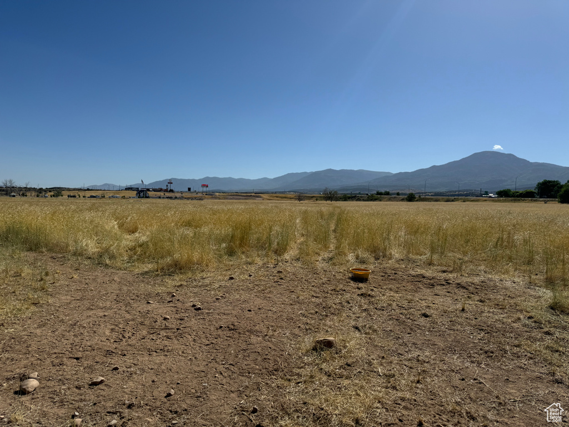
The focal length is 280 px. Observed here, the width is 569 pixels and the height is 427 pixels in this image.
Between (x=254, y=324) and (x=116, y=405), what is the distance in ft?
5.81

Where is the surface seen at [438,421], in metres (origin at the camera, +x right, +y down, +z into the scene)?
(1.18, 1.60, 2.16)

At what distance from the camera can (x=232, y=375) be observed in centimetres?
270

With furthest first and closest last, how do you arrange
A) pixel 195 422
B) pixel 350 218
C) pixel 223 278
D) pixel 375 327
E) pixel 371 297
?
pixel 350 218
pixel 223 278
pixel 371 297
pixel 375 327
pixel 195 422

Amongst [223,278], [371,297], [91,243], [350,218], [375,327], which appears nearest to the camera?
[375,327]

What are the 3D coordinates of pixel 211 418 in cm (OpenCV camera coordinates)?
(-56, 158, 217)

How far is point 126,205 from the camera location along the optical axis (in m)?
25.9

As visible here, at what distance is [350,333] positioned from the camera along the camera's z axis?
139 inches

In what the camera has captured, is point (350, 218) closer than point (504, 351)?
No

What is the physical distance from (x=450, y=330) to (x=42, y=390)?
14.6ft

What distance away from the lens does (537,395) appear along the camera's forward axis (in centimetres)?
246

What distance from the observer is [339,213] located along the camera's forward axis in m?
16.8

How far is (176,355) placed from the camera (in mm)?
3010

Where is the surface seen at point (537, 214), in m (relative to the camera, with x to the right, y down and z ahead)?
(20.59, 0.07, 22.86)

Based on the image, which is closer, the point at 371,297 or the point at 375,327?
the point at 375,327

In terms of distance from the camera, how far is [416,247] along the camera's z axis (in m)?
8.70

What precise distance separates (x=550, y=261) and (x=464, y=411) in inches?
232

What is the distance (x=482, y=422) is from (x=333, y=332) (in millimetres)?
1642

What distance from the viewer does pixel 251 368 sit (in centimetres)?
279

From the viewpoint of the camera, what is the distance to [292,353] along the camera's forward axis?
3082 mm

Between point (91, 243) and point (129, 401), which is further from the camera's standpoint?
point (91, 243)

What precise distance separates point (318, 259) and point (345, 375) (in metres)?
5.09

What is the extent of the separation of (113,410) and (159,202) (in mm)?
50284
